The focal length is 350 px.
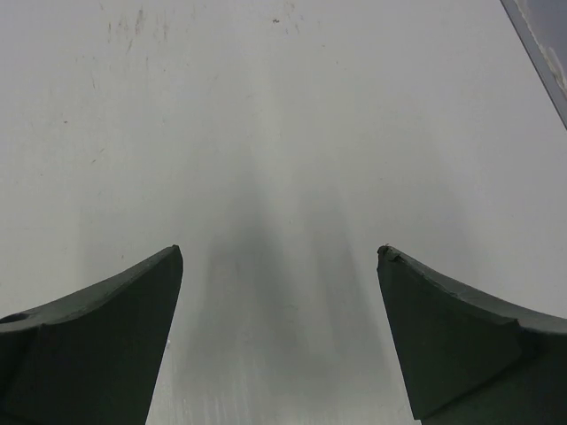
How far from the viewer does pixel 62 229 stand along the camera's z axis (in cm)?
18.3

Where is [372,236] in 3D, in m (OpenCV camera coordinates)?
(0.051, 0.013, 0.196)

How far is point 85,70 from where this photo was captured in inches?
8.52

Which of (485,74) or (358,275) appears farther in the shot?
(485,74)

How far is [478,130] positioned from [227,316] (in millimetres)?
198

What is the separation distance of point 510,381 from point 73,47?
27.6 cm

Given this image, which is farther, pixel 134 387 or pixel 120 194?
pixel 120 194

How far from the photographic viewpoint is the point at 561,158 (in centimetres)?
22.6

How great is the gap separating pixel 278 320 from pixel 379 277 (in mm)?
60

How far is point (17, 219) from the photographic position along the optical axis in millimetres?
182

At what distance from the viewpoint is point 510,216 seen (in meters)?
0.208

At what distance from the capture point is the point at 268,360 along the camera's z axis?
17.1cm

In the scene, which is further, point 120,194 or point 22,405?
point 120,194

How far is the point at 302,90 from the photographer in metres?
0.225

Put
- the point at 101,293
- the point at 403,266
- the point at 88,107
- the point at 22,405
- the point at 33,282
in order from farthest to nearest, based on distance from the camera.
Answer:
the point at 88,107, the point at 33,282, the point at 403,266, the point at 101,293, the point at 22,405

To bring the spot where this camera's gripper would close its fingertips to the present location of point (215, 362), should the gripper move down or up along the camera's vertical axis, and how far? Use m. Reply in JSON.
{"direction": "down", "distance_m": 0.056}

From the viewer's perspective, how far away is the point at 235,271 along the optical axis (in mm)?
183

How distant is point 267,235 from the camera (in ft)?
0.628

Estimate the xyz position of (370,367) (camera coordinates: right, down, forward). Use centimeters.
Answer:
(4.4, 7.8, 17.3)

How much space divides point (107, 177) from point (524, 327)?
0.199 meters

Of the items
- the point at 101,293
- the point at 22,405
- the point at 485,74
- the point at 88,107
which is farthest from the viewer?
the point at 485,74

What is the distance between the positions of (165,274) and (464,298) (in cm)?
9.9

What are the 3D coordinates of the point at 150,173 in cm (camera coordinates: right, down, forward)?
(-7.6, -2.3, 19.7)

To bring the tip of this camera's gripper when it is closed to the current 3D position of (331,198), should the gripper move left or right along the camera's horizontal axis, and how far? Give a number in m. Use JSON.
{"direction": "right", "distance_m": 0.030}

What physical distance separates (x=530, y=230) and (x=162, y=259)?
0.209 metres

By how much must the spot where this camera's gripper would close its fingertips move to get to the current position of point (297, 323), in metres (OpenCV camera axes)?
(0.009, 0.040, 0.028)

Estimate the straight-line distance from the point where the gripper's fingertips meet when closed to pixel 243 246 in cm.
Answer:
4.3
